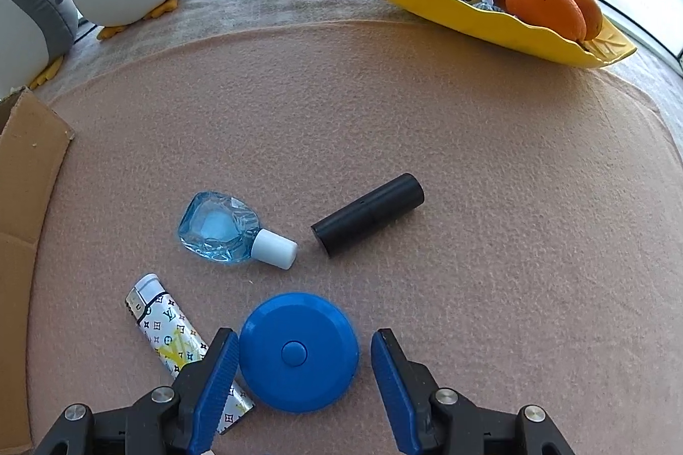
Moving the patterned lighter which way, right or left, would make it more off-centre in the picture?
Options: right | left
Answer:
left
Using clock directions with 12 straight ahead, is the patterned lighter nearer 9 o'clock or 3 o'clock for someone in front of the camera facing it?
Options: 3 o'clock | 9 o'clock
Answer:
3 o'clock
